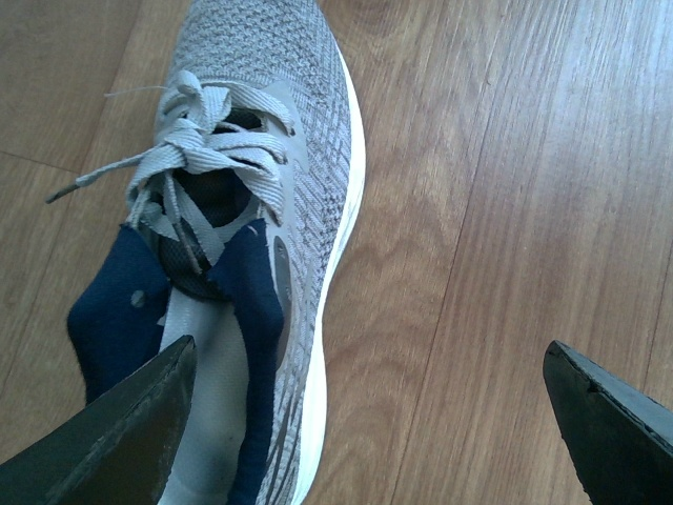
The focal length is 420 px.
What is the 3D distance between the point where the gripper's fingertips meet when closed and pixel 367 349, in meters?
0.116

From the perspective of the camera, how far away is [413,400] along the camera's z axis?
0.691 feet

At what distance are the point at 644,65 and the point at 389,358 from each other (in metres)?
0.213

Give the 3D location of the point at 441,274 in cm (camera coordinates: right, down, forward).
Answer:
(5.4, 0.9, 21.7)

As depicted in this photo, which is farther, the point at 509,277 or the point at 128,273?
the point at 509,277

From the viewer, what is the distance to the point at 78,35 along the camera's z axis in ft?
0.777

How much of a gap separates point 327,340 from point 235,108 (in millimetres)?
121

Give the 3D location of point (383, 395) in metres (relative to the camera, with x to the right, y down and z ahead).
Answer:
(0.023, 0.069, 0.211)

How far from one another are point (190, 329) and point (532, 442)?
18.0 centimetres

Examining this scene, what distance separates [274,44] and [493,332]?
0.169 m

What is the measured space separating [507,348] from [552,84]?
14.5 cm

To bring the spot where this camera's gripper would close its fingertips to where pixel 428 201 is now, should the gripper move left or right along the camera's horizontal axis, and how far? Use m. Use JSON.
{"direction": "right", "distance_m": 0.040}

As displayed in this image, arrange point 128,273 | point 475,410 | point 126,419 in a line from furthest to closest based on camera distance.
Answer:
point 475,410 → point 128,273 → point 126,419

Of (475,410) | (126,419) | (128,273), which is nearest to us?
(126,419)

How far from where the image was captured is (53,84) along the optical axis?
9.21 inches

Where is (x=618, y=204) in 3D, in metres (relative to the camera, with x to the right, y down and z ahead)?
(0.150, -0.028, 0.221)

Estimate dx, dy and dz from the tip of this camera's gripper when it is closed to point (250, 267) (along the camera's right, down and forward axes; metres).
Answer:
(-0.030, -0.020, 0.008)

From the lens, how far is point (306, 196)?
148 mm

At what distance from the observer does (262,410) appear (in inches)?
4.28

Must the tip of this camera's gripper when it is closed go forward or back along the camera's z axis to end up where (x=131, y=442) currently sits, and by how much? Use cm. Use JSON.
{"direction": "back", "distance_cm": 2.8}

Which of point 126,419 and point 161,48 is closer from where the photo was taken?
point 126,419

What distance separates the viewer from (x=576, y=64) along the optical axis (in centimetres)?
22.9

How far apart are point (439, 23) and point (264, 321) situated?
0.208 meters

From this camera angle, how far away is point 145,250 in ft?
0.364

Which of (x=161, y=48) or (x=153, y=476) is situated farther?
(x=161, y=48)

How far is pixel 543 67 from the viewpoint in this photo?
229 millimetres

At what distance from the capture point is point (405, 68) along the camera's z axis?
228mm
